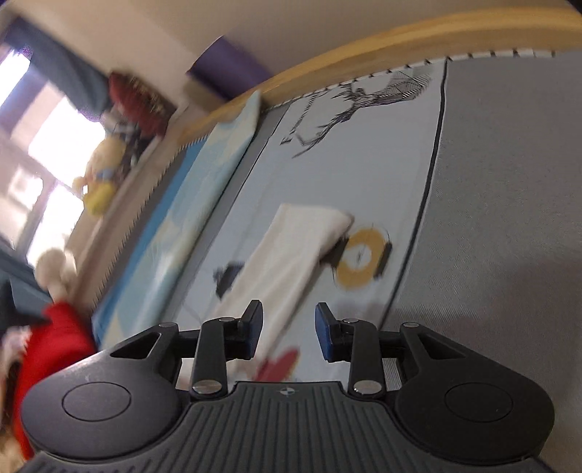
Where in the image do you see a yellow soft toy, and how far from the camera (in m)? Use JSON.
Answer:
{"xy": [102, 174], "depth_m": 0.987}

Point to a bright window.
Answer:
[44,153]

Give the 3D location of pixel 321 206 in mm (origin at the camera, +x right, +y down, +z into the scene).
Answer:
(35, -40, 282)

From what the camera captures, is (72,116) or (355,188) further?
(72,116)

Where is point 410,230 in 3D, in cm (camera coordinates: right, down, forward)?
(9.5, -1.1, 19.5)

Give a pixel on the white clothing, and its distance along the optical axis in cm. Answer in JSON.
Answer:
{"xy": [291, 262], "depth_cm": 27.6}

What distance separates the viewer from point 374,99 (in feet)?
0.990

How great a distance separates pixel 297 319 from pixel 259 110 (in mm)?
495

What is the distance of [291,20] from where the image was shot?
662mm

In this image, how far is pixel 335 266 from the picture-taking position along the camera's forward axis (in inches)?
9.18

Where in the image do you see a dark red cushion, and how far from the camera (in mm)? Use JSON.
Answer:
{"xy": [137, 102], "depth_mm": 920}

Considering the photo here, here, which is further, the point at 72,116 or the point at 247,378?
the point at 72,116

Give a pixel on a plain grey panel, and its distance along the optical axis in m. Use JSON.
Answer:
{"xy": [509, 218], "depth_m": 0.139}

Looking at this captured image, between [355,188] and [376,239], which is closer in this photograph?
[376,239]

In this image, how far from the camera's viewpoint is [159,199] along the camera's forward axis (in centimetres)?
88.8

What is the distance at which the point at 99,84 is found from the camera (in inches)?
44.78

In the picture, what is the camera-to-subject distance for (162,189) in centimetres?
94.0

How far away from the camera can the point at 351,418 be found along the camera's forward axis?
47mm

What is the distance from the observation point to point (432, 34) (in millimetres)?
231

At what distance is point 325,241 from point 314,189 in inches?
3.10

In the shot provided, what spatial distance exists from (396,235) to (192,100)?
1210 millimetres

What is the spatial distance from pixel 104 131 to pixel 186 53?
800 millimetres
